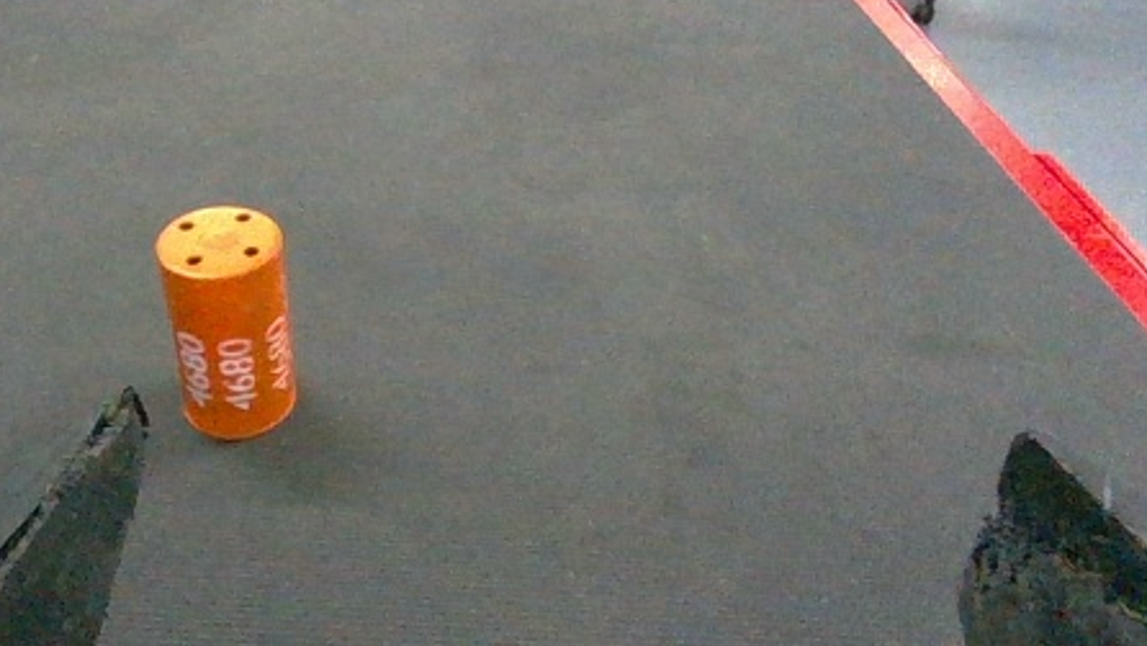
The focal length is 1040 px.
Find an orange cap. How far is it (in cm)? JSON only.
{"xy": [222, 266], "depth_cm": 36.6}
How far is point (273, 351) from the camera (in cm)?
39.0
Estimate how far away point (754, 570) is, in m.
0.358
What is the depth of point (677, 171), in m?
0.601
